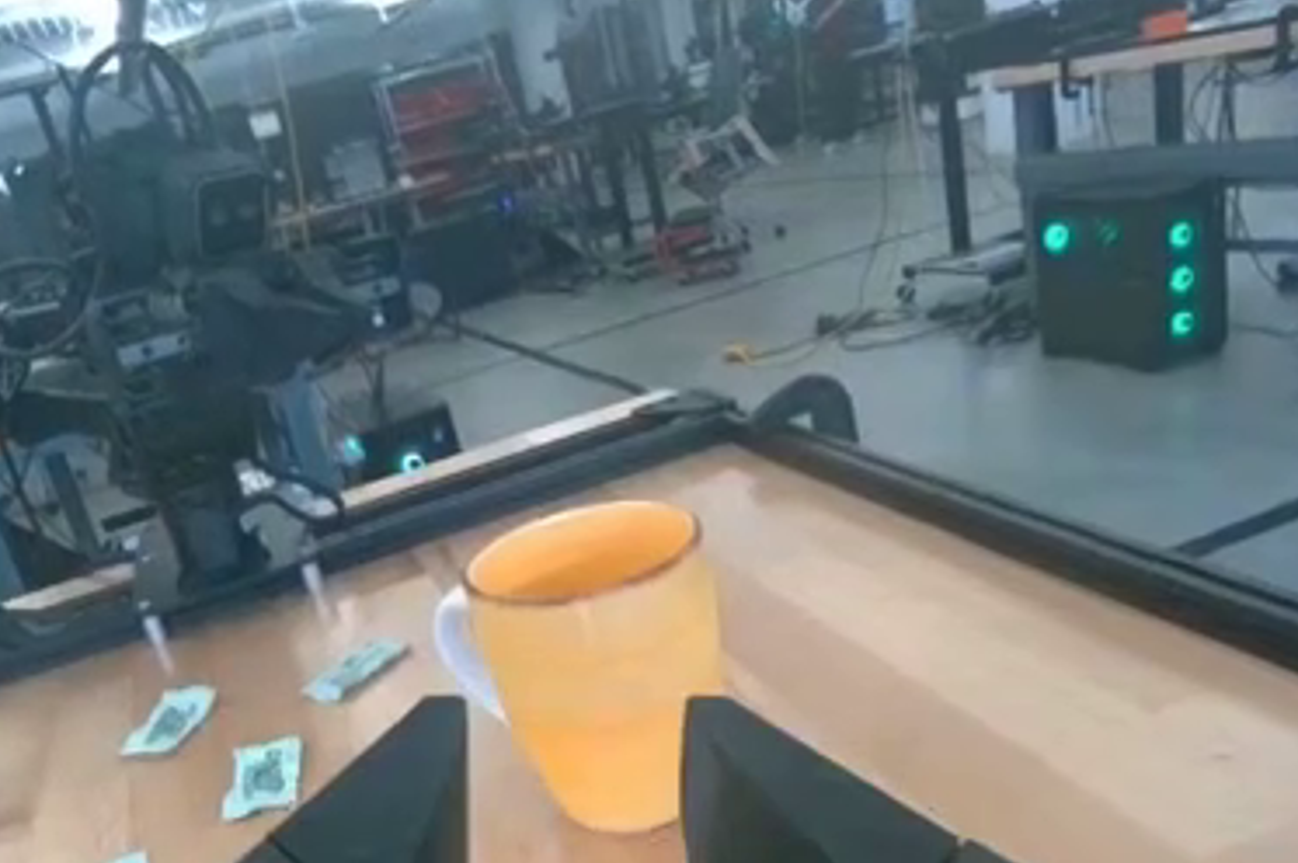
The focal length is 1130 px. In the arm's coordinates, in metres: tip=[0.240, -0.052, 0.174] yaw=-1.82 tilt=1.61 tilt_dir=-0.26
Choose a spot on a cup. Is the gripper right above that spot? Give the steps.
Cup: pixel (596, 659)
Spot straight below the gripper: below the image
Gap right in the image ≈ 0.002 m
Gap up in the image ≈ 0.249 m
Image right, in the arm's axes = (cos(yaw), sin(yaw)) = (cos(-1.82), sin(-1.82)) = (-0.247, -0.969)
Image up, in the arm's axes = (-sin(yaw), cos(yaw)) = (0.969, -0.247)
Move = gap right × image right + gap up × image up = 0.002 × (-0.247, -0.969) + 0.249 × (0.969, -0.247) = (0.241, -0.063) m
Target = tip + move = (0.240, -0.052) + (0.241, -0.063) = (0.481, -0.115) m
Length of the move = √(0.241² + (-0.063)²) = 0.249 m
Lined up (within 0.02 m)? 0.249 ≥ 0.02, so no
